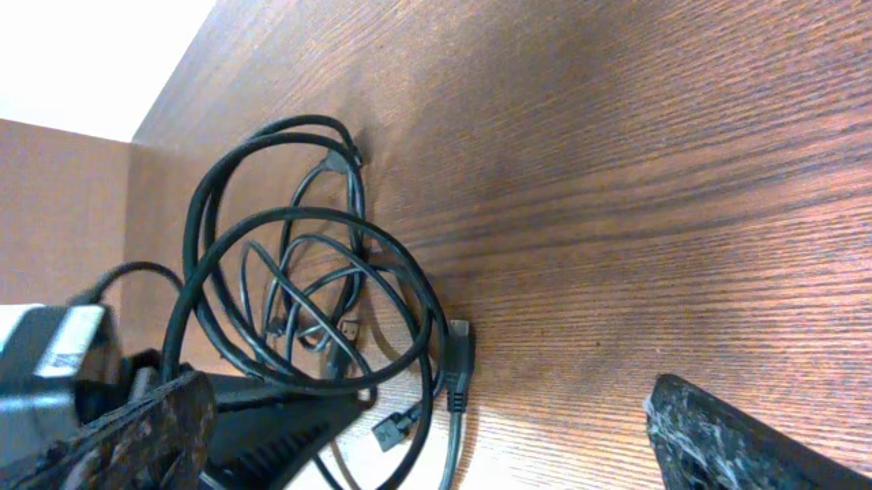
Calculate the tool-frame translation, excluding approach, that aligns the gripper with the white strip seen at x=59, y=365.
The alignment correction needed for the white strip seen at x=59, y=365 in the end effector's frame is 12.1 cm left and 2.4 cm down.
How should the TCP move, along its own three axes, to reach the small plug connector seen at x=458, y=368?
Using the gripper's own axes, the move from the fingertips to the small plug connector seen at x=458, y=368 is 1.2 cm right, 7.5 cm down and 10.0 cm forward.
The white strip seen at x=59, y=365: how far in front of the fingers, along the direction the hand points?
Depth-wise, along the approach, the white strip seen at x=59, y=365 lies in front of the fingers by 4.0 cm.
